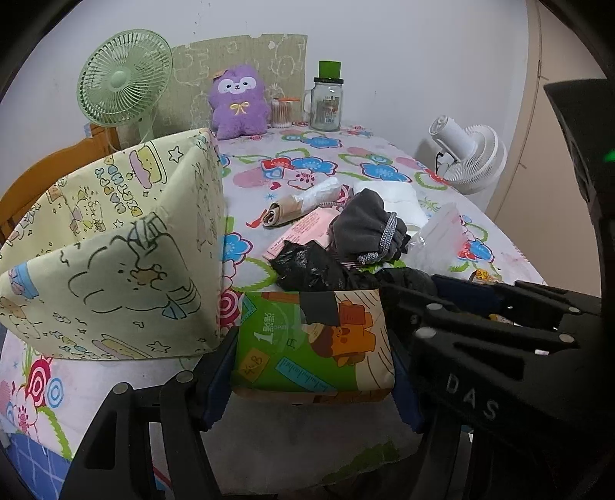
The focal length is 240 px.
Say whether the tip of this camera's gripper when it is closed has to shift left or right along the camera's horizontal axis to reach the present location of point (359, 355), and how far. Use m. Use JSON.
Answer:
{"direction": "right", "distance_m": 0.021}

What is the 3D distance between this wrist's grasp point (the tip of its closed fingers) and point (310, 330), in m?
0.03

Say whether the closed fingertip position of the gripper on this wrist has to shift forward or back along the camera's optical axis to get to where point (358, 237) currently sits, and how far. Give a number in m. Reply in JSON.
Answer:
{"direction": "forward", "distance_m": 0.045}

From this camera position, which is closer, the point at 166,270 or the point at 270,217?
the point at 166,270

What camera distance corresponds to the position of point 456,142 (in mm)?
576

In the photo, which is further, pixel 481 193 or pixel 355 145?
pixel 481 193

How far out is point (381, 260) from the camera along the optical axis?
193 millimetres

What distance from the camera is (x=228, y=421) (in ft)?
0.35

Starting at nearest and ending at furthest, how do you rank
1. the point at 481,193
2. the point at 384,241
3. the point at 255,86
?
1. the point at 384,241
2. the point at 255,86
3. the point at 481,193

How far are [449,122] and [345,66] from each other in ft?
1.19

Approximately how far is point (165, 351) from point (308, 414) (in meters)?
0.09

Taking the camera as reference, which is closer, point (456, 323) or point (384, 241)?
point (456, 323)

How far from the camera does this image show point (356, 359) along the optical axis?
9.4 centimetres

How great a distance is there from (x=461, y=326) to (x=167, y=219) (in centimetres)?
11.4

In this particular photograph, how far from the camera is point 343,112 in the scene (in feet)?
2.03

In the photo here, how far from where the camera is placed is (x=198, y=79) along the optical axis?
1.428ft

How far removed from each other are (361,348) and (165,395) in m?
0.08

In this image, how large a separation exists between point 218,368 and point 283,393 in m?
0.03

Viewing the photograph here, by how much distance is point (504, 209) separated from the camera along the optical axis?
3.024 ft

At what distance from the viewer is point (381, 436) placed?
0.343ft

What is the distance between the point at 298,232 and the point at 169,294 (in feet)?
0.46

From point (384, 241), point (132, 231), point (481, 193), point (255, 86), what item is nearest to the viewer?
point (132, 231)

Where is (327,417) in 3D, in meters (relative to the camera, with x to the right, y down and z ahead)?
(0.010, 0.083, 0.114)

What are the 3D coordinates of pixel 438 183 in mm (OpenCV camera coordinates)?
(219, -145, 342)

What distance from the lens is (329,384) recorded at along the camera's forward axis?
0.292 feet

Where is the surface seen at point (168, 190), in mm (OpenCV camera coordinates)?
(-58, -32, 81)

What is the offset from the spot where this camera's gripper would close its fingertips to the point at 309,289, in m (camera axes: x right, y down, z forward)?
(0.000, -0.023, 0.013)
